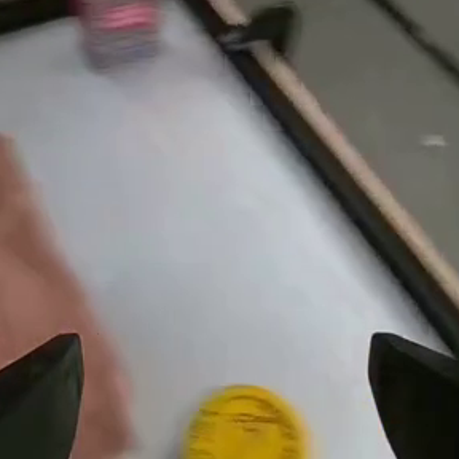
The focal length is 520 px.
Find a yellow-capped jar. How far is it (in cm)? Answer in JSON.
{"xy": [246, 440], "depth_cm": 19.3}
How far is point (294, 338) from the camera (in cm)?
33.3
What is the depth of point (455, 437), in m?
0.078
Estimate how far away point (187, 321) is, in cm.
33.4
